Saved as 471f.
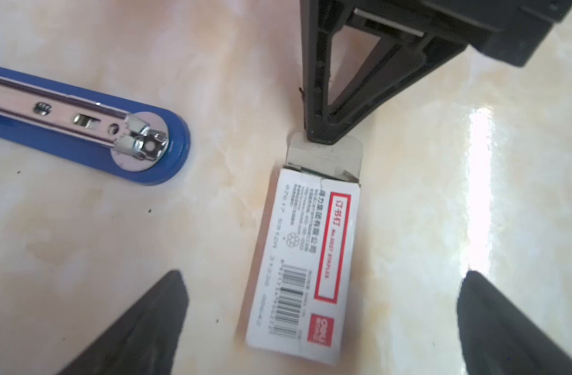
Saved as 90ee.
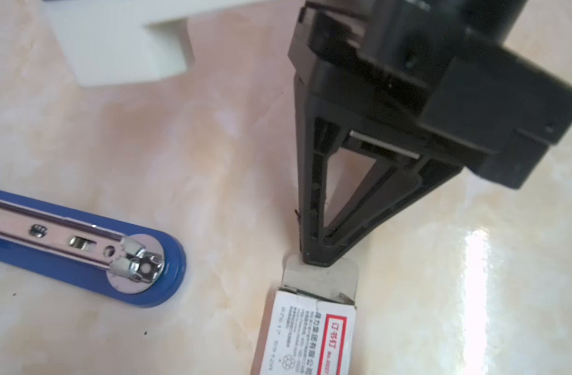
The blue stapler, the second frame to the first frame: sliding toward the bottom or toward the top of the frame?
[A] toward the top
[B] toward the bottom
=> A
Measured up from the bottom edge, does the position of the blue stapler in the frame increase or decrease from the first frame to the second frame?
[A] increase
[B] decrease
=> B
